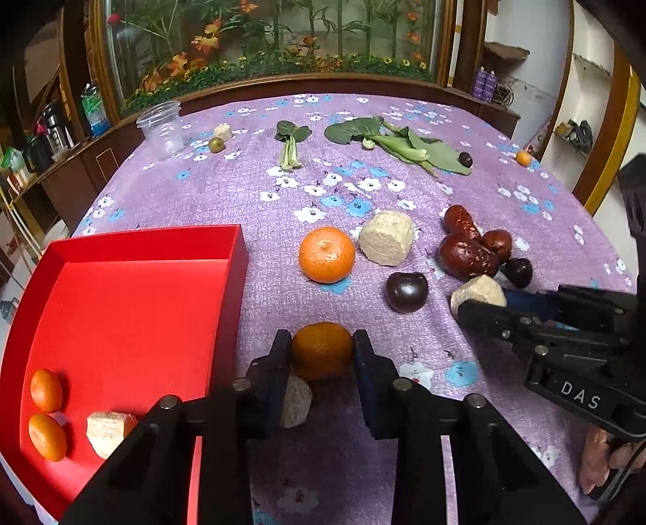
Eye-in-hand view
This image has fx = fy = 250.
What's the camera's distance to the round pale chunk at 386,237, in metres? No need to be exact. Roughly 0.16 metres
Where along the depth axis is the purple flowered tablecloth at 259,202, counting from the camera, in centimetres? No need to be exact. Roughly 22 centimetres
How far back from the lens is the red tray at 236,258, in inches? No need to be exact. Roughly 6 inches
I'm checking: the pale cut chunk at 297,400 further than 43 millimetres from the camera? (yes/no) Yes
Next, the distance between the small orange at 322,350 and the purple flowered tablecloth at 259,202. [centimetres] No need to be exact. Roughly 16 centimetres
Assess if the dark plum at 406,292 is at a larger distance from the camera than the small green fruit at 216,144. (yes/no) No
